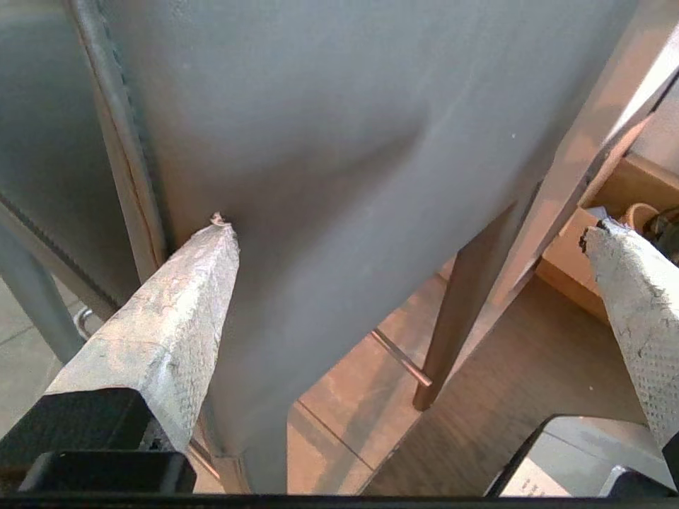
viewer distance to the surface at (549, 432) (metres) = 0.554
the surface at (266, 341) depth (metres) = 0.228
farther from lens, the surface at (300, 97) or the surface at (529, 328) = surface at (529, 328)
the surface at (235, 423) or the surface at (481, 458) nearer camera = surface at (235, 423)
